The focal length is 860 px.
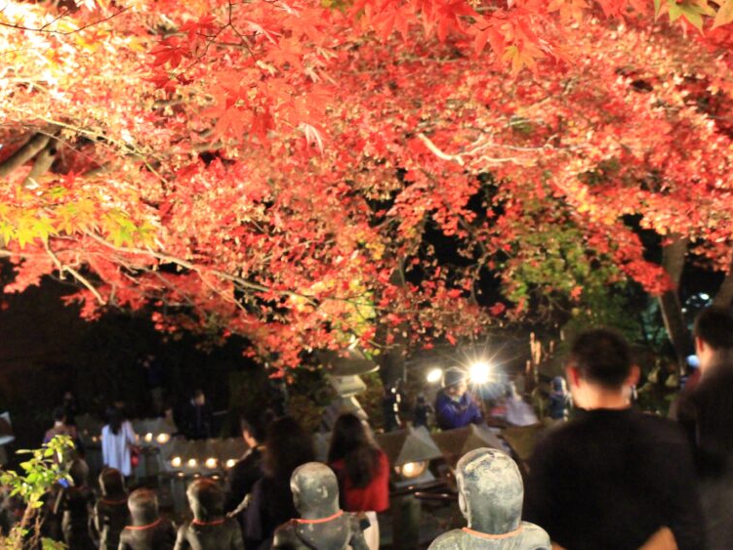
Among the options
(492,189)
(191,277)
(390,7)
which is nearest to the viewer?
(390,7)

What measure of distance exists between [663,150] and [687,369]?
3.43 meters

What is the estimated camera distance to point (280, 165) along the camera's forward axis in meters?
8.75

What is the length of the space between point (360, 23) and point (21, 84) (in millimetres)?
4213

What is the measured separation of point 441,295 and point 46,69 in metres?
5.19

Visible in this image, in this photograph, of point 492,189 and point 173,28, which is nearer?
point 173,28

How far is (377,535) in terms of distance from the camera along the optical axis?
511 centimetres

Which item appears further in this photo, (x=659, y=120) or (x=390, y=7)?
(x=659, y=120)

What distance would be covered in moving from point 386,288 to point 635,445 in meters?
6.62

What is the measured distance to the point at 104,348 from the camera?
62.4 ft

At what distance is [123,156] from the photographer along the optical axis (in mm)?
7150

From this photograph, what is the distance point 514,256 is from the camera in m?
17.1

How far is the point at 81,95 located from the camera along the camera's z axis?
21.5ft

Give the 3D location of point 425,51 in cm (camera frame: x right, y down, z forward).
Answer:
(68, -262, 1013)

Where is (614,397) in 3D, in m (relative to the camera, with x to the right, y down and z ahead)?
(0.96, 0.47, 3.39)

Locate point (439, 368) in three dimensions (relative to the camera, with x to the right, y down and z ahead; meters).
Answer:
(1.53, 1.96, 18.13)

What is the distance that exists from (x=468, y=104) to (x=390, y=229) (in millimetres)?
5057

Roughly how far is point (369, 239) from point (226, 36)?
479 cm

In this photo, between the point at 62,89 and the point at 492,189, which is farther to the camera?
the point at 492,189

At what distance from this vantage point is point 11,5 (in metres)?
6.01

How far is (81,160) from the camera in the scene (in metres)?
12.0

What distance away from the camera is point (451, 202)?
1189 cm

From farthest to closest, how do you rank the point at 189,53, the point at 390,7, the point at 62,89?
the point at 62,89 > the point at 189,53 > the point at 390,7
